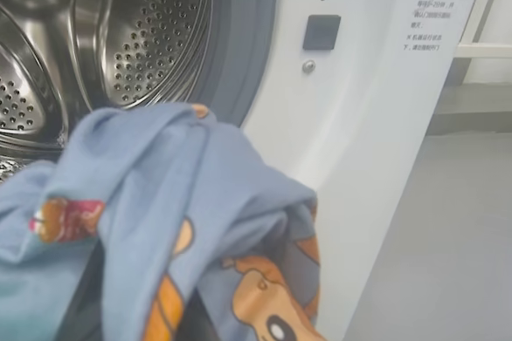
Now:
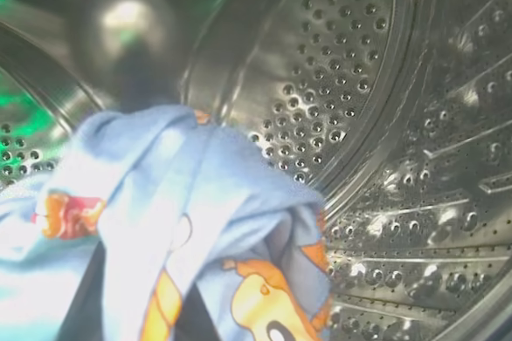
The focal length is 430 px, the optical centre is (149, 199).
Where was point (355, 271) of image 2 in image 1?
hidden
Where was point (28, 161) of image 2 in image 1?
out of view
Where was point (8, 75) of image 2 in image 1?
out of view
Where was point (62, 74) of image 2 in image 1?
out of view
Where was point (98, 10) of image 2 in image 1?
out of view
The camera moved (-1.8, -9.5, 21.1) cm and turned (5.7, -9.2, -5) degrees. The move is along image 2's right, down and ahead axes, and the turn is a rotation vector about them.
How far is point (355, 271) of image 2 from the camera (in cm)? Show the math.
In image 1: hidden, so can't triangulate
Depth by eye ≈ 36.4 cm
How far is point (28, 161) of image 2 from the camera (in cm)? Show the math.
In image 1: out of view, so can't triangulate
Depth by eye ≈ 41.0 cm
